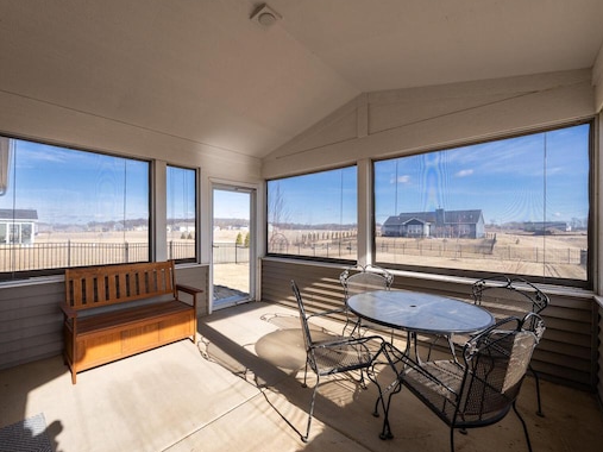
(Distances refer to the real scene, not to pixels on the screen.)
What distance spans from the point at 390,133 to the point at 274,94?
1.50 m

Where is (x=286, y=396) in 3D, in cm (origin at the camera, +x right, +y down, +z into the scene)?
(-13, 138, 235)

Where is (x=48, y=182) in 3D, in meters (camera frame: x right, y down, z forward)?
(-2.69, -0.45, 3.02)

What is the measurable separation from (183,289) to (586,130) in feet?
13.9

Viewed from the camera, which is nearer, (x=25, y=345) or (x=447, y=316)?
(x=447, y=316)

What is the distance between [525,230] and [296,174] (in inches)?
120

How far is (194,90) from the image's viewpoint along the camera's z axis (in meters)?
3.24

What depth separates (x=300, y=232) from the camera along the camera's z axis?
4.88 metres

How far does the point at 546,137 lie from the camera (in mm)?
2940

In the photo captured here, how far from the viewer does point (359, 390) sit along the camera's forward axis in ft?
8.09

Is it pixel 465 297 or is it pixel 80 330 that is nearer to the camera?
pixel 80 330

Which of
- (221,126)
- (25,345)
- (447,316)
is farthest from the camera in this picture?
(221,126)

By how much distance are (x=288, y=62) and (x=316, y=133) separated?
1.43 m

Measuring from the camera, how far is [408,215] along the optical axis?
12.4 feet

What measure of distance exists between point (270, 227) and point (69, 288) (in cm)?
305

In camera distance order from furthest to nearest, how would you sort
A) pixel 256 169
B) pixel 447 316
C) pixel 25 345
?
pixel 256 169
pixel 25 345
pixel 447 316

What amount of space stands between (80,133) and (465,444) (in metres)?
4.34

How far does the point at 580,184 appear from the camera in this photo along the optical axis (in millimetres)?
2768

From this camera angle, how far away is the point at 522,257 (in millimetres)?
3028

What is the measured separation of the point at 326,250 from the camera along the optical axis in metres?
4.58

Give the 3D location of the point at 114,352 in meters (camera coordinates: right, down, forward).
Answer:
(-1.84, 1.24, 2.77)

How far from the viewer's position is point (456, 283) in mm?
3213

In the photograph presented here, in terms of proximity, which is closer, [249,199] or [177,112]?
[177,112]
